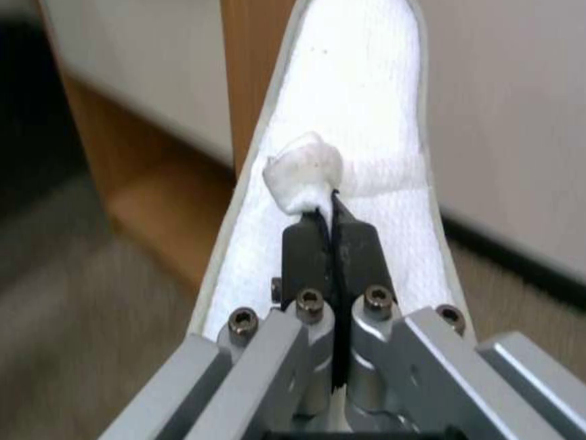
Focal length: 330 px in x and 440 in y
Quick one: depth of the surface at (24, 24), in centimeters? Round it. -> 50 cm
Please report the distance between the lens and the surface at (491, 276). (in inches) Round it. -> 24 in
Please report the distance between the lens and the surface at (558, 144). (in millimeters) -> 486 mm
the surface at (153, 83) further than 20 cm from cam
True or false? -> true
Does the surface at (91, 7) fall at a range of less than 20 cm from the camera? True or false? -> false
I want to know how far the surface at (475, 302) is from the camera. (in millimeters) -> 575 mm
